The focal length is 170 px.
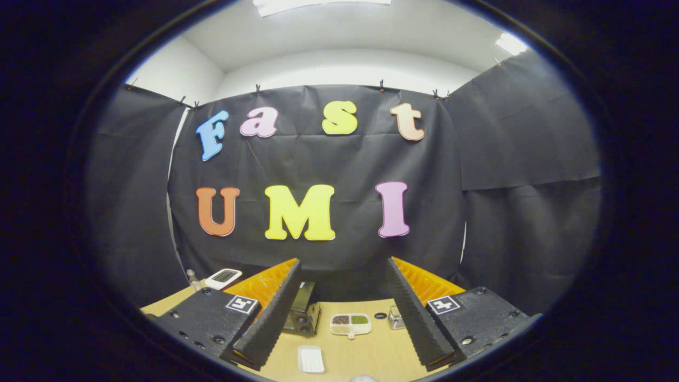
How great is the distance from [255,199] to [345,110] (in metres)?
0.74

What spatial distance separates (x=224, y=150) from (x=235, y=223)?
49.4cm

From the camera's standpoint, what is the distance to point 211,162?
0.82 m

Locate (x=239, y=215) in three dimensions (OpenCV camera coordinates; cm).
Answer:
(-52.4, 14.2, 79.4)

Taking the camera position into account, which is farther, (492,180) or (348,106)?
(348,106)

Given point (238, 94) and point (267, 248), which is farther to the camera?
point (238, 94)

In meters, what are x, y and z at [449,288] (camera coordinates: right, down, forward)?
(0.069, 0.071, 0.076)

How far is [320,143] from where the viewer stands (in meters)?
0.86

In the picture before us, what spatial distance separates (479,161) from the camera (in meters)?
0.68

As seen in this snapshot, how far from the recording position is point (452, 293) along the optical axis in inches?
2.74

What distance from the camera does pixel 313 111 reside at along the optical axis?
2.901 ft

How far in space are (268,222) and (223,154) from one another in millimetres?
542

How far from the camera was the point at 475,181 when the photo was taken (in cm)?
72.0

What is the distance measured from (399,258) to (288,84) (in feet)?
4.54

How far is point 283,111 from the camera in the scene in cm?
88.7

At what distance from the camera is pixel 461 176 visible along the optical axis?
82.7 cm
